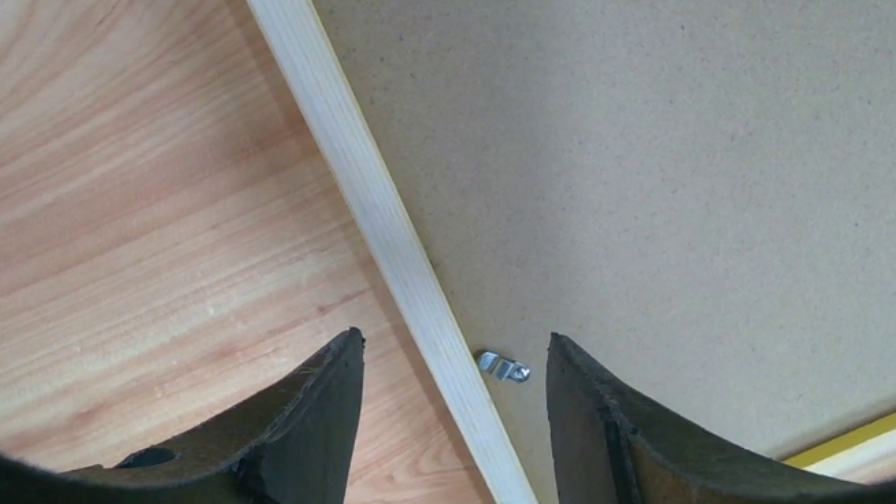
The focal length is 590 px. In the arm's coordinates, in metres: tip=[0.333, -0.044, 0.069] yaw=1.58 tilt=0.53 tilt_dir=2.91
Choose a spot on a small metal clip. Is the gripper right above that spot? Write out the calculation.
Small metal clip: at (510, 371)
Spot straight below the gripper: (432, 272)
Error right in the picture: about 0.031 m
Error up in the picture: about -0.046 m
Picture right, in the arm's axes = (cos(yaw), sin(yaw)) = (cos(1.58), sin(1.58)) = (-0.009, 1.000)
Picture up, in the arm's axes = (-sin(yaw), cos(yaw)) = (-1.000, -0.009)
Move = error right * picture right + error up * picture up = 0.031 * (-0.009, 1.000) + (-0.046) * (-1.000, -0.009) = (0.046, 0.031) m
New position = tip + move = (0.333, -0.044) + (0.046, 0.031) = (0.379, -0.013) m
Distance to move = sqrt(0.046^2 + 0.031^2) = 0.055 m
Lined up (within 0.02 m)? 0.055 >= 0.02, so no
